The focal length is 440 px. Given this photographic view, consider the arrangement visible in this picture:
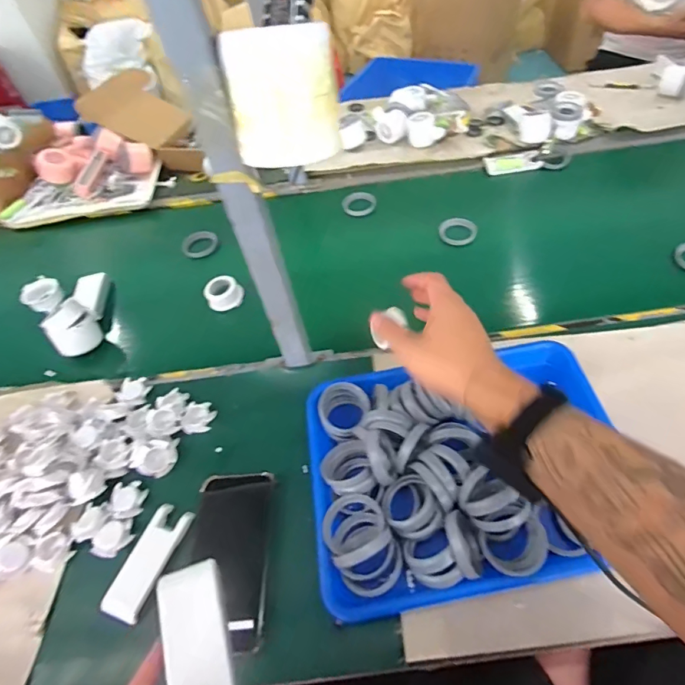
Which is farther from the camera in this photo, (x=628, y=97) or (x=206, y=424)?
(x=628, y=97)

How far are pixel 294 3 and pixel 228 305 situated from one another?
46.3cm

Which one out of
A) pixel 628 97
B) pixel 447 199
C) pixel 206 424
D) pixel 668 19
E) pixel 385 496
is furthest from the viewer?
pixel 668 19

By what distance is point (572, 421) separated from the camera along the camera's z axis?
0.316 metres

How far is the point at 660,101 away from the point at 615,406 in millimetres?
876

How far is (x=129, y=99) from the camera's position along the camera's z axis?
1.092 m

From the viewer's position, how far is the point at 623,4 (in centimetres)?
136.3

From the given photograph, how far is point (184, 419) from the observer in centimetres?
58.2

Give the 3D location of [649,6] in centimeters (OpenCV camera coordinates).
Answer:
(102.8, -112.5, 133.7)

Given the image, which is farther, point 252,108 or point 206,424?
point 206,424

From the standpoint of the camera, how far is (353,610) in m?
0.438

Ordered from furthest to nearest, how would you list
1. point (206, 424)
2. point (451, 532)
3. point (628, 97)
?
point (628, 97), point (206, 424), point (451, 532)

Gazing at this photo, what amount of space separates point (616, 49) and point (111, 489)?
79.08 inches

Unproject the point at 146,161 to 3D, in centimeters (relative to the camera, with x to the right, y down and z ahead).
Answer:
(-42.8, -40.0, 96.9)

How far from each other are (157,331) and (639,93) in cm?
126.8

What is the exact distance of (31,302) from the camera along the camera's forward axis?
77.3cm

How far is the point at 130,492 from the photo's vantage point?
0.546m

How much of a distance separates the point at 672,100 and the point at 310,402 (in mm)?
1117

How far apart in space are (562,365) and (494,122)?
2.298ft

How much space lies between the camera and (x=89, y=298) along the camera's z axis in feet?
2.483

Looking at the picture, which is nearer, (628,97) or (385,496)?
(385,496)

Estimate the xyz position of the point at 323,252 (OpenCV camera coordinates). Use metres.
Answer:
(-0.032, -0.169, 0.809)

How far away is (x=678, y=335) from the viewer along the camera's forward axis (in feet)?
1.869
